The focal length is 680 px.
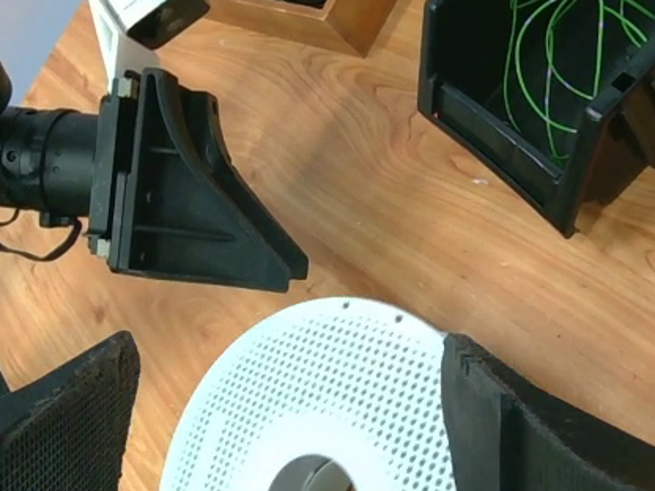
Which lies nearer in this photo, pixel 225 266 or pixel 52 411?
pixel 52 411

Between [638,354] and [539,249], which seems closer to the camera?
[638,354]

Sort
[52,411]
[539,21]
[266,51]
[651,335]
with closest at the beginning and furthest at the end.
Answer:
[52,411] < [651,335] < [539,21] < [266,51]

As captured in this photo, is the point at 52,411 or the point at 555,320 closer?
the point at 52,411

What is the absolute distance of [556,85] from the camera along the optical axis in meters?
0.365

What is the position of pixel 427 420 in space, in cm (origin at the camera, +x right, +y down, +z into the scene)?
(4.1, 7.2, 27.8)

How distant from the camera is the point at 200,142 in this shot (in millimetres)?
372

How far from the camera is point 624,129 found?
28.4cm

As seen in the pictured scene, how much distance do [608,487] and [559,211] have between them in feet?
0.826

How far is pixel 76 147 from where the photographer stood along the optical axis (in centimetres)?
33.3

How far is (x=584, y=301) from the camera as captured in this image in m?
0.325

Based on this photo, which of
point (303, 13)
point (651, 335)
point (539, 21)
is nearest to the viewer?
point (651, 335)

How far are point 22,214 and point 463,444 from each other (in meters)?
0.650

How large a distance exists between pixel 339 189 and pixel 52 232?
331mm

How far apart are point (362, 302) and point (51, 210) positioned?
0.172m

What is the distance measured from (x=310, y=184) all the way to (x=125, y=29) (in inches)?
6.56

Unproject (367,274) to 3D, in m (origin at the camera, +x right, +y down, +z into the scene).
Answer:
(0.024, 0.018, 0.405)

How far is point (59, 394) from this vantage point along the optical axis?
0.104 meters

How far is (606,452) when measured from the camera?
0.273ft

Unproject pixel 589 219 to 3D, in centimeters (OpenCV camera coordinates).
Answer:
(13.0, -1.3, 33.7)

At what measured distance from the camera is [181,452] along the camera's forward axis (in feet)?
1.159

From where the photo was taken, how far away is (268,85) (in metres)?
0.518

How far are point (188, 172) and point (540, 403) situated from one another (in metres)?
0.251
